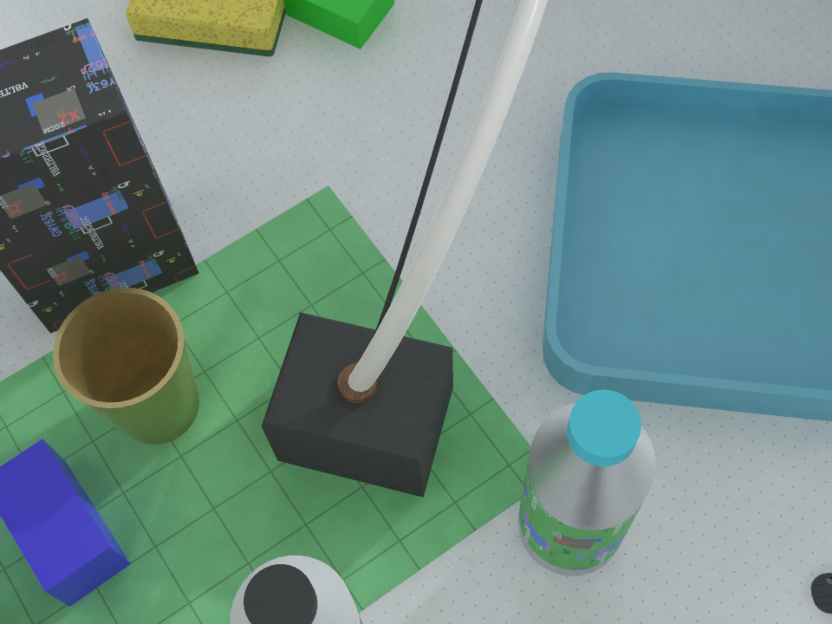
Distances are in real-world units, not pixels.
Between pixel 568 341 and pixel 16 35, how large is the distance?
43.8cm

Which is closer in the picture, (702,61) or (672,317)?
(672,317)

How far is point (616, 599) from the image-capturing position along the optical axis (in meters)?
0.61

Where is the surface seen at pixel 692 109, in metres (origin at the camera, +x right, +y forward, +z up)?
(0.179, 0.731, 0.130)

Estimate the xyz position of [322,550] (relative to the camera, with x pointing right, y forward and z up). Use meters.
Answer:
(-0.051, 0.624, -0.131)

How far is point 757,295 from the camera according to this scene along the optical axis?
679mm

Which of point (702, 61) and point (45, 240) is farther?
point (702, 61)

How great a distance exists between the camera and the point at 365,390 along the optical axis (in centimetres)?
59.0

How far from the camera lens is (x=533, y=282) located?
69.1cm

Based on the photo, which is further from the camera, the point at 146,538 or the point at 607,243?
the point at 607,243

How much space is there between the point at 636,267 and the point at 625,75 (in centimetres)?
12.4

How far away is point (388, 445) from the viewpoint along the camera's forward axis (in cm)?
58.2

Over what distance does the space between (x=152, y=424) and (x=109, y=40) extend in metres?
0.31

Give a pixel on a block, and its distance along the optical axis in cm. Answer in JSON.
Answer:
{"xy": [56, 524], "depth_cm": 59.3}

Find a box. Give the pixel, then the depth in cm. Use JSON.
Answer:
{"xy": [77, 181], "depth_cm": 57.4}

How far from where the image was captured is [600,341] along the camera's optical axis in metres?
0.67

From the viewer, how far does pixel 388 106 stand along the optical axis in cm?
75.0

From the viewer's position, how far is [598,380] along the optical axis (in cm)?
63.6

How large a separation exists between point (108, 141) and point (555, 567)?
0.32 meters
